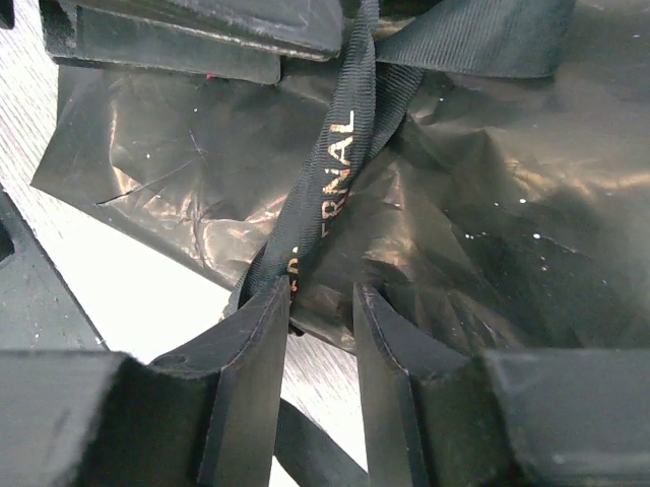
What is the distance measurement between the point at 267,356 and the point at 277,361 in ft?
0.070

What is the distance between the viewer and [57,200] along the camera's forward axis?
0.197 metres

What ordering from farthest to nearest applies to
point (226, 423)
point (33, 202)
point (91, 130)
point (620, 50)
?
point (33, 202) > point (91, 130) > point (620, 50) > point (226, 423)

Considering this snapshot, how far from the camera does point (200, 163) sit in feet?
0.527

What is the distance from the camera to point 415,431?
5.7 centimetres

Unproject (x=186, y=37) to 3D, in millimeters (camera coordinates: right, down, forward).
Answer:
(-49, -73, 139)

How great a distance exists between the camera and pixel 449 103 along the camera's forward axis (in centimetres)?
13.3

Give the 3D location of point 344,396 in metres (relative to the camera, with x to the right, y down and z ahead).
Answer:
(0.008, 0.071, 0.183)

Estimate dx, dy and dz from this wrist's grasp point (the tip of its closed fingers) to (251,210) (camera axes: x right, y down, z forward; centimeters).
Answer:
(-2.6, -3.1, 0.5)

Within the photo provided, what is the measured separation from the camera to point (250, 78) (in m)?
0.149

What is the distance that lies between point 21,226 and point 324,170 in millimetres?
173

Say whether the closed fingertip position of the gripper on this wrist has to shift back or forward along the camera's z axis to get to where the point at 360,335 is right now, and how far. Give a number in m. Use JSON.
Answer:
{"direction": "back", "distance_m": 0.028}

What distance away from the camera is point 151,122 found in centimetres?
16.6

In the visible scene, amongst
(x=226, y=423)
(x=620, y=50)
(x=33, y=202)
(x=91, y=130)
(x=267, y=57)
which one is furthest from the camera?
(x=33, y=202)

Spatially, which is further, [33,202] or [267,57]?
[33,202]

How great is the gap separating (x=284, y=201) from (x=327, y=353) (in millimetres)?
75

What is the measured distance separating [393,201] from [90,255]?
0.153 metres

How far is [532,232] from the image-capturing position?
123 mm

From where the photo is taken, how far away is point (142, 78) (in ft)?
0.543

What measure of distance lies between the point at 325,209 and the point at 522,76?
7.4cm

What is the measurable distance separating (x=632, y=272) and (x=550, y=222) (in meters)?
0.026

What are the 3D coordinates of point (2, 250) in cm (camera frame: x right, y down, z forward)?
(-16.5, 0.4, 20.0)

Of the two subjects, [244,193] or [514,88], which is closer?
[514,88]

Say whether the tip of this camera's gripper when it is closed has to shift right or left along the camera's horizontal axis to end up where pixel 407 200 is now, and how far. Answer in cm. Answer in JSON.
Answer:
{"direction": "right", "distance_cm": 3.2}

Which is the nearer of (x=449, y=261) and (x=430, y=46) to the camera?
(x=430, y=46)

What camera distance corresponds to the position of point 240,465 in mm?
75

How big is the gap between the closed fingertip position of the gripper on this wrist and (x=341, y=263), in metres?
0.013
